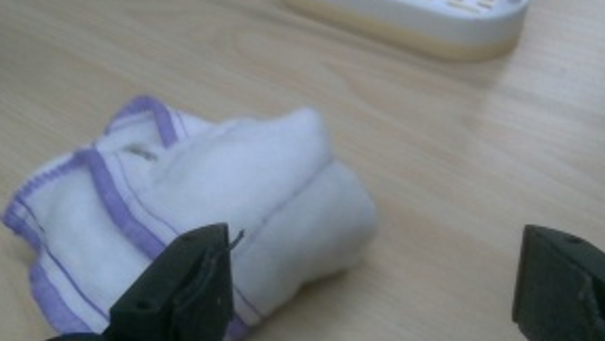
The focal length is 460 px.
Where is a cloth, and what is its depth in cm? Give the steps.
Pixel: (174, 174)
Edges: (43, 312), (325, 128)
Apparent size = √((325 − 43)² + (312 − 128)²) = 337 px
Physical size ≈ 10.7 cm
Distance from the camera = focal length × physical size ÷ apparent size = 460 × 10.7 ÷ 337 = 14.6 cm
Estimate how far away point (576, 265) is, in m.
0.080
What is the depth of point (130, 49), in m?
0.284
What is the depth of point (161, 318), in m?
0.066
